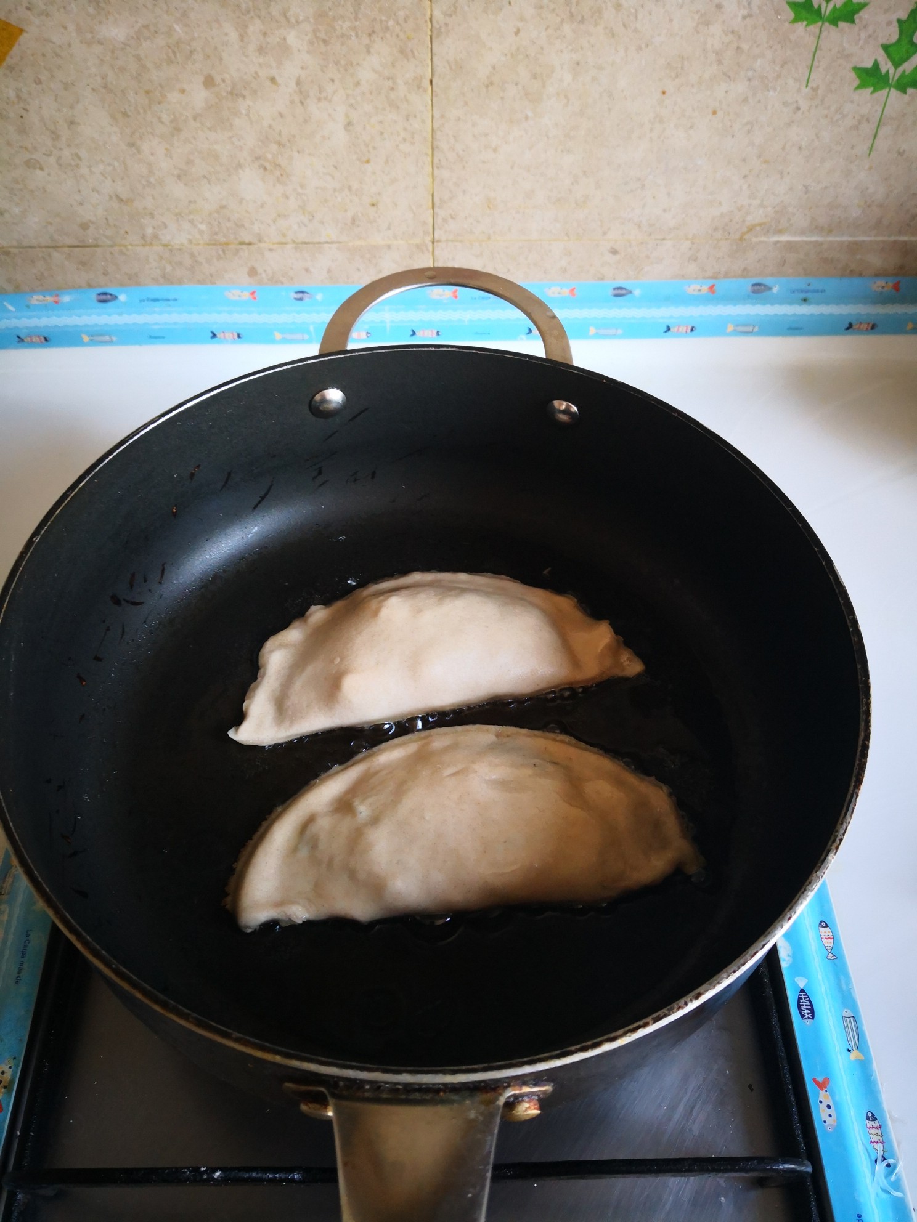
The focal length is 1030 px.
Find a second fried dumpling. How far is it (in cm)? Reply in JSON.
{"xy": [460, 833], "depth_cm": 37.6}
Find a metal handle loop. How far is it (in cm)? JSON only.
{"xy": [448, 278], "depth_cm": 42.0}
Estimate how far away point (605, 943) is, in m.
0.360
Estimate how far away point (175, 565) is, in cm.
45.3
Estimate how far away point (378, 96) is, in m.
0.452
